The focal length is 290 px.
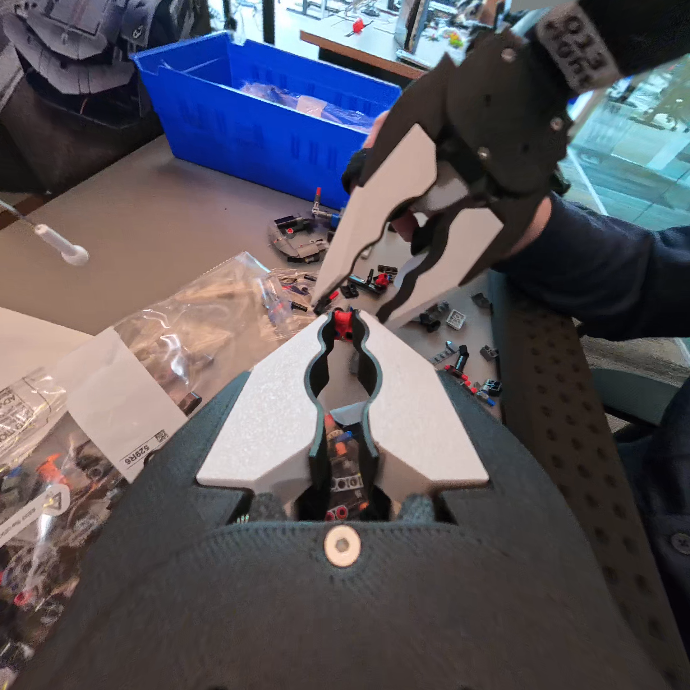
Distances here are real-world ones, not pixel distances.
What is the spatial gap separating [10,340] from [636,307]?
22.40 inches

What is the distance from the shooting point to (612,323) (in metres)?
0.324

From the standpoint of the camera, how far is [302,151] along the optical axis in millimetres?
349

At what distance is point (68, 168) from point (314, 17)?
5.481 meters

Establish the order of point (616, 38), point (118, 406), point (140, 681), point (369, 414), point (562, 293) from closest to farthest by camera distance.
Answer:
point (140, 681) < point (369, 414) < point (616, 38) < point (118, 406) < point (562, 293)

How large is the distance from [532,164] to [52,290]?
0.368m

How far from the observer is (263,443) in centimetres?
7.1

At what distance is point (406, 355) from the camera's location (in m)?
0.102

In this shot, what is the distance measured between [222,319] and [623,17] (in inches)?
9.08

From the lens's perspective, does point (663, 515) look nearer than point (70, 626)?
No

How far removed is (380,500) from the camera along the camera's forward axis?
19.0 cm

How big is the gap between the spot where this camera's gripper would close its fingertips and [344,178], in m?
0.094

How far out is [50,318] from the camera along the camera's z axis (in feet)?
0.776

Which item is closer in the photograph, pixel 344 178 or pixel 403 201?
pixel 403 201

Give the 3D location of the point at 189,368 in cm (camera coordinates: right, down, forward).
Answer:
(-11.3, 1.7, 21.0)

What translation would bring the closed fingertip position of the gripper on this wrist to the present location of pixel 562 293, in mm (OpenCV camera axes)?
(236, -41, 161)

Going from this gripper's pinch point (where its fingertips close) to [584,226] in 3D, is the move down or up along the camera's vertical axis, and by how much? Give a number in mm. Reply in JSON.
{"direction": "up", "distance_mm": 97}

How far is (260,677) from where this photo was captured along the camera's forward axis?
37mm

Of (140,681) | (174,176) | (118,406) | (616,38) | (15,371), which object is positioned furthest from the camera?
(174,176)

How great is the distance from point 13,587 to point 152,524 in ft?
0.528

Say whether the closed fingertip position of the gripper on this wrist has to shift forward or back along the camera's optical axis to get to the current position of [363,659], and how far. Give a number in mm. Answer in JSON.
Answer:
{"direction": "back", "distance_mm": 114}

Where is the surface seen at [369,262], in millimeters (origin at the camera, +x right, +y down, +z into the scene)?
(30, -101, 353)

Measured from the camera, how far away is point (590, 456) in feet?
0.769

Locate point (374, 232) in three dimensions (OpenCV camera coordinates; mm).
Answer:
(15, -58, 149)

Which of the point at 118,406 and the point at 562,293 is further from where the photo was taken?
the point at 562,293

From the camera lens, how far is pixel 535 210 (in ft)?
0.526

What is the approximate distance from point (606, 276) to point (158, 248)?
460 millimetres
